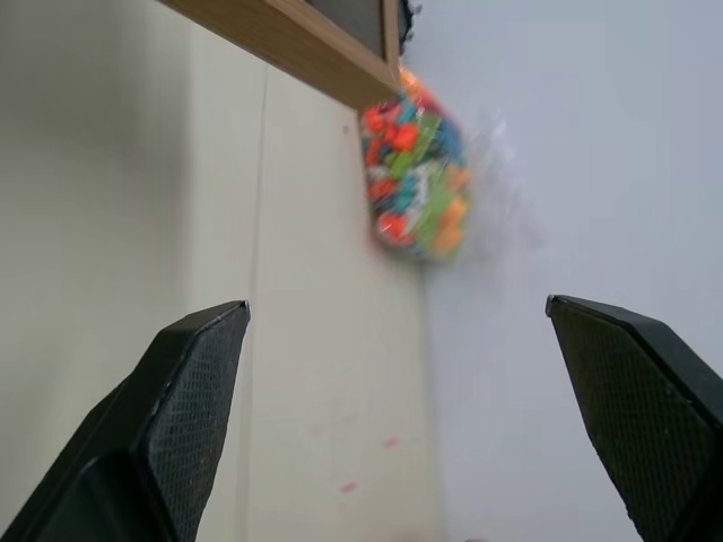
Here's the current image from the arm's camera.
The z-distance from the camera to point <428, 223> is 56.3 centimeters.
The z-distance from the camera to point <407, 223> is 54.2 centimeters.
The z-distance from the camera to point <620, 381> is 7.5 centimeters.
